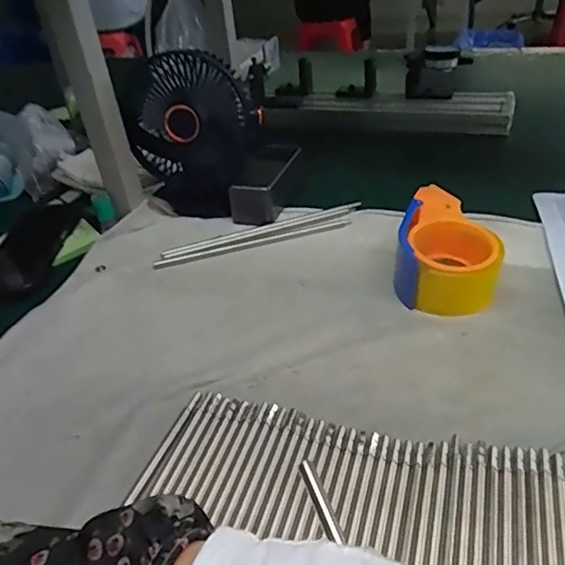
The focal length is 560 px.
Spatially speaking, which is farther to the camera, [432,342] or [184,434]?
[432,342]

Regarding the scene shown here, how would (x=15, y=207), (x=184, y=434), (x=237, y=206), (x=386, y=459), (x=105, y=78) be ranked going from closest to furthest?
1. (x=386, y=459)
2. (x=184, y=434)
3. (x=105, y=78)
4. (x=237, y=206)
5. (x=15, y=207)

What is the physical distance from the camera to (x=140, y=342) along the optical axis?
1.687 ft

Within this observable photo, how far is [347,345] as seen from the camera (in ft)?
1.595

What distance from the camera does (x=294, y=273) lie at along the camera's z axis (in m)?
0.574

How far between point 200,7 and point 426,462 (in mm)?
732

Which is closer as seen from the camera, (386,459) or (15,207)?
(386,459)

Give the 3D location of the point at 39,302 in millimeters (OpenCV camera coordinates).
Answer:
(-249, 21, 578)

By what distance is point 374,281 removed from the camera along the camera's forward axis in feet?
1.820

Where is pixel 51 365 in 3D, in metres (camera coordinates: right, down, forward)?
(-0.206, 0.074, 0.500)

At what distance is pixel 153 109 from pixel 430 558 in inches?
22.22

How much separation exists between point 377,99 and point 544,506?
29.08 inches

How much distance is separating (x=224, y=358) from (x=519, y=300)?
271mm

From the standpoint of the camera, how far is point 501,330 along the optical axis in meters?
0.480

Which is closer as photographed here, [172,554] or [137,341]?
[172,554]

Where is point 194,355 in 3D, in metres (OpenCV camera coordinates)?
(-0.078, 0.064, 0.499)

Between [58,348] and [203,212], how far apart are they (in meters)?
0.272

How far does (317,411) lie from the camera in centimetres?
43.4

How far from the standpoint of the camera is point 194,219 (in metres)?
0.695

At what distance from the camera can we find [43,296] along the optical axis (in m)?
0.589

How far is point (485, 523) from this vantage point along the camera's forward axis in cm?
33.8

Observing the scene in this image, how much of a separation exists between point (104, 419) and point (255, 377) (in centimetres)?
12.6

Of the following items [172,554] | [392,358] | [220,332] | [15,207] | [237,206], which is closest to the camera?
[172,554]
